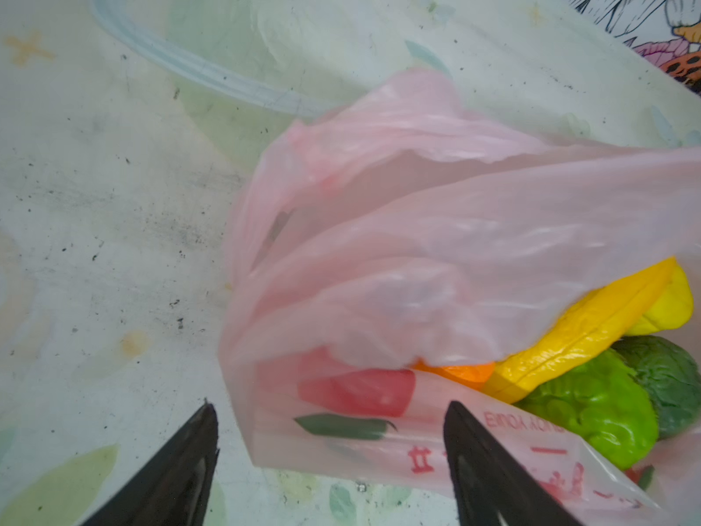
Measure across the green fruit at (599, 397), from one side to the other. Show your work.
Physical span ≈ 4.9 cm
Edges: (578, 434), (622, 361)
Apparent span = √((622 − 578)² + (434 − 361)²) = 85 px
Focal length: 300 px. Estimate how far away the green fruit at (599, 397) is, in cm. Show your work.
Distance = focal length × physical span ÷ apparent span = 300 × 4.9 ÷ 85 = 17.3 cm
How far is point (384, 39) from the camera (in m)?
0.260
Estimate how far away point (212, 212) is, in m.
0.183
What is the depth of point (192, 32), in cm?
20.6
